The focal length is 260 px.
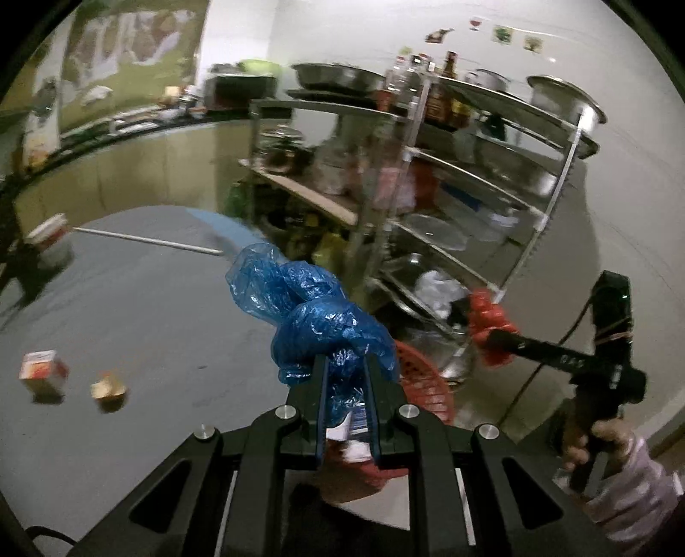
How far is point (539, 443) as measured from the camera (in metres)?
0.603

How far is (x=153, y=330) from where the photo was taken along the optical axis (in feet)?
1.007

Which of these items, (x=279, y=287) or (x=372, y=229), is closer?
(x=279, y=287)

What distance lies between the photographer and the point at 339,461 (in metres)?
0.289

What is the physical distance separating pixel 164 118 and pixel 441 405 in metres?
1.849

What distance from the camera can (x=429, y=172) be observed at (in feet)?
2.461

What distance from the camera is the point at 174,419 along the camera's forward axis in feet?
0.751

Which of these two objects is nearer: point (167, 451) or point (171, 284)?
point (167, 451)

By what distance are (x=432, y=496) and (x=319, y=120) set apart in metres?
1.609

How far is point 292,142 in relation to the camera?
0.901m

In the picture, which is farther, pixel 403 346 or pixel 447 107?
pixel 447 107

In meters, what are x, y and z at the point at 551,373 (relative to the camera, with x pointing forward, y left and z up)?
(0.779, -0.854, -0.327)

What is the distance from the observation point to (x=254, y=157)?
94.9 cm

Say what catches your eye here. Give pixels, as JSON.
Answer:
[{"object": "pale sleeve", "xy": [634, 493]}]

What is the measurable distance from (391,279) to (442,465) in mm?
671

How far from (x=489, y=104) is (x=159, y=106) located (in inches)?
78.05

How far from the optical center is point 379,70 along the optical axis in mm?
907

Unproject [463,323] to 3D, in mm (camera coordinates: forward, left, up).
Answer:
(610, -309, -75)
